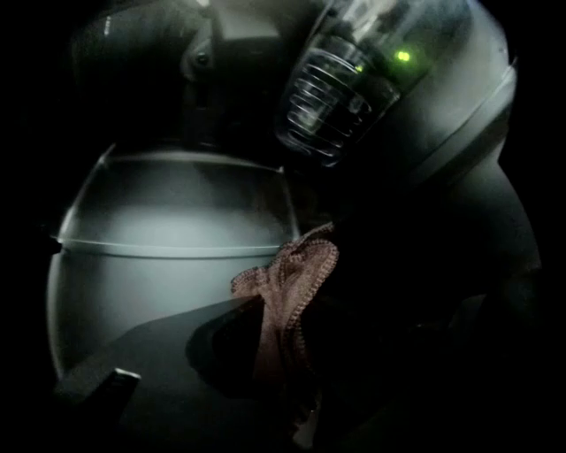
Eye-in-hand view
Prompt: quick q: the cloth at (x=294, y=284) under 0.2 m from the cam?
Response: yep

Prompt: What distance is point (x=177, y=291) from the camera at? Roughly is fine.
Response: 0.09 m

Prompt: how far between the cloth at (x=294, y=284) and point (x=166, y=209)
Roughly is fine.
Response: 0.14 m

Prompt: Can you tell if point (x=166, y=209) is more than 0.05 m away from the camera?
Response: yep

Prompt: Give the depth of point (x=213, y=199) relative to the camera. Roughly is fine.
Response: 0.14 m

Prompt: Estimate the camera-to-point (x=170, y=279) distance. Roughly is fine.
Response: 0.09 m

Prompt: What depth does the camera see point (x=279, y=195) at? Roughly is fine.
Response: 0.18 m

